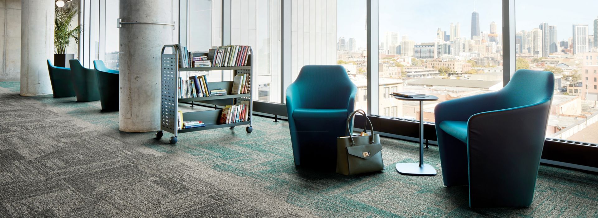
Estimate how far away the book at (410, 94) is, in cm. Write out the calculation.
Edges: (390, 94), (426, 95)
True span ≈ 27.7 cm
Span in the image = sqrt((426 - 390)^2 + (95 - 94)^2) = 36 px
Focal length ≈ 440 px
Depth = focal length * true span / span in the image = 440 * 27.7 / 36 = 338.6 cm
